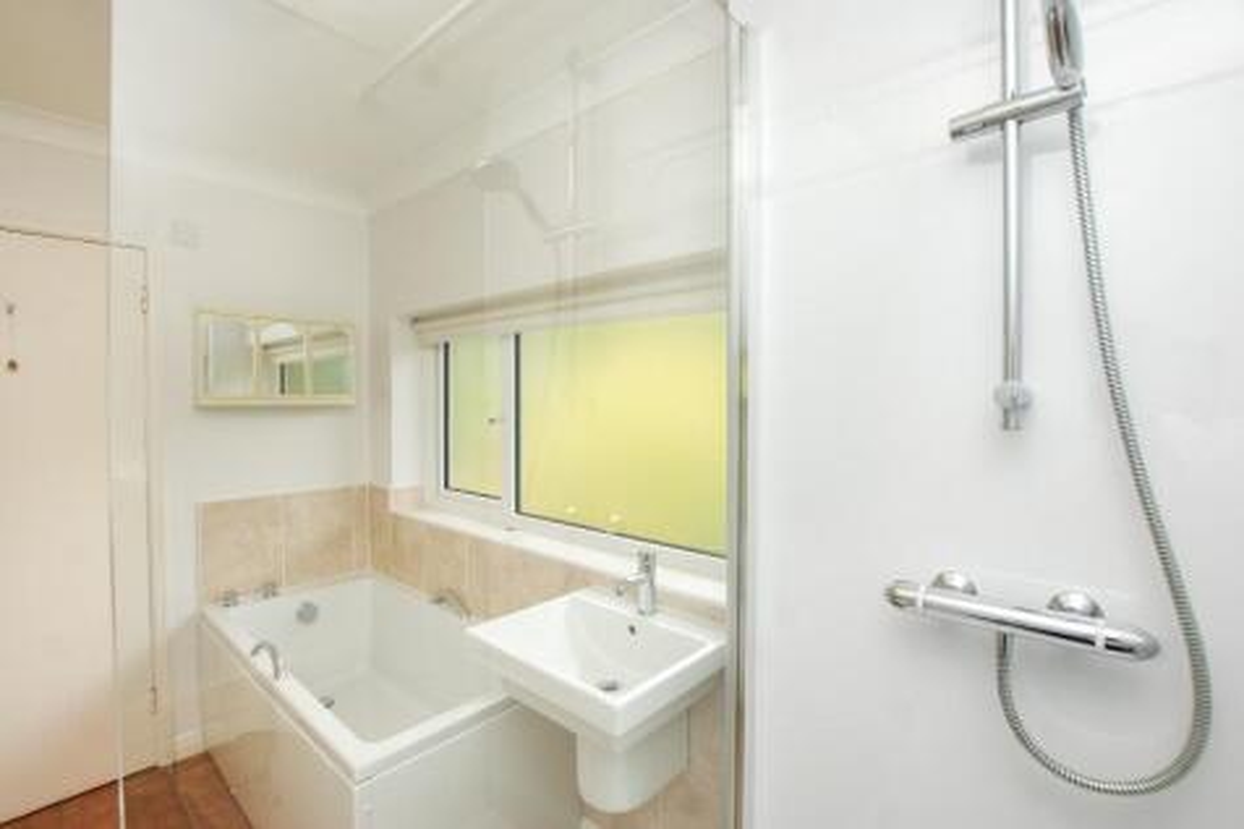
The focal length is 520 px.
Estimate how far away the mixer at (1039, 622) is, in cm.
78.3
